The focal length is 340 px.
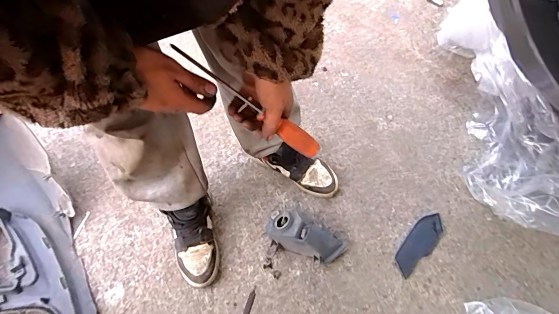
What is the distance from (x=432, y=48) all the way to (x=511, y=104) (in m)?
0.372

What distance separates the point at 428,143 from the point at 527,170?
267 mm

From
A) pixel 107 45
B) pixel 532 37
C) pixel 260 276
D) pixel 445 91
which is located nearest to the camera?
pixel 107 45

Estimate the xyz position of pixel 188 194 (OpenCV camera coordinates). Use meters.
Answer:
(-0.196, 0.083, 0.777)

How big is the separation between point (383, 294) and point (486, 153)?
1.611 ft

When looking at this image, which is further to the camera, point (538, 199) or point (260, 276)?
point (260, 276)

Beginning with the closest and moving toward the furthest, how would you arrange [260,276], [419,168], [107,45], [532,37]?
[107,45] → [532,37] → [260,276] → [419,168]

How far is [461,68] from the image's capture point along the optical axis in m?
1.119

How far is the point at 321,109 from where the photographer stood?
111.1 cm

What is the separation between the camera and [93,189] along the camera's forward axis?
3.529ft

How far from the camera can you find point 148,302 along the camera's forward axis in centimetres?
87.3

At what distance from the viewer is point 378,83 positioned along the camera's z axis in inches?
45.02

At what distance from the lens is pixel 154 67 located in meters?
0.420

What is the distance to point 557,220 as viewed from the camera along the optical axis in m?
0.643

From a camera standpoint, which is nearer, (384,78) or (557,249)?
(557,249)

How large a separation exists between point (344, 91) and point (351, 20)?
0.363 m

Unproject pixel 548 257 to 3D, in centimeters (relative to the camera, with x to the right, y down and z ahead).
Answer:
(65.2, 24.2, 75.6)

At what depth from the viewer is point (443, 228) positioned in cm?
83.5

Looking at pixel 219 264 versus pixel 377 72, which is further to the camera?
pixel 377 72

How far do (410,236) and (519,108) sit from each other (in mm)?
479

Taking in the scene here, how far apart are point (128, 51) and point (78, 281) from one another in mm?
768

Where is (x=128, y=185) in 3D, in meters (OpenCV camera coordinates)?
(-0.311, 0.059, 0.749)

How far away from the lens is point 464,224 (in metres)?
0.832
